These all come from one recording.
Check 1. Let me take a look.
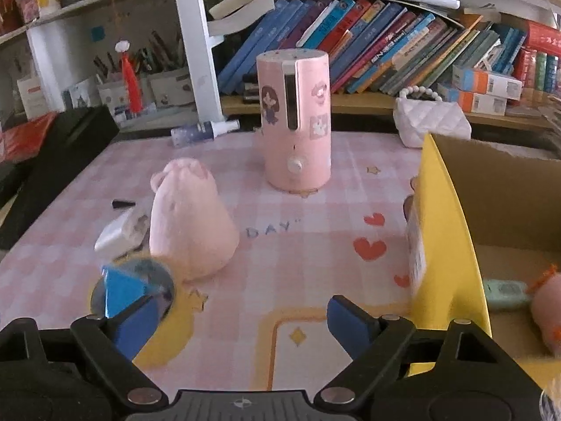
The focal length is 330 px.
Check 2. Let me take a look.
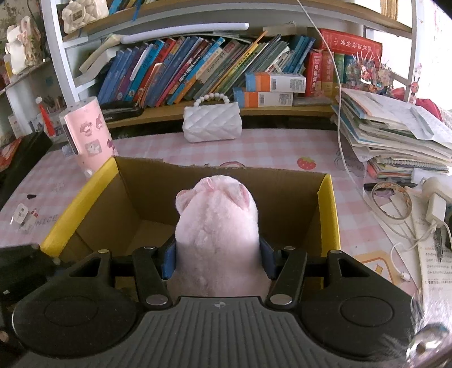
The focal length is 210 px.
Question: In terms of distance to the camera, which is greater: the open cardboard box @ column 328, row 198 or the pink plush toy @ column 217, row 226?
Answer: It's the open cardboard box.

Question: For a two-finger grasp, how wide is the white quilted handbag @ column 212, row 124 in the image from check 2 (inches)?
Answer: 4.7 inches, roughly.

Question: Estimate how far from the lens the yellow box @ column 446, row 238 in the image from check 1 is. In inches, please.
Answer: Roughly 7.1 inches.

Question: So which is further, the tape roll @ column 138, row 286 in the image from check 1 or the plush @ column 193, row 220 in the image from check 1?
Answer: The more distant is the plush.

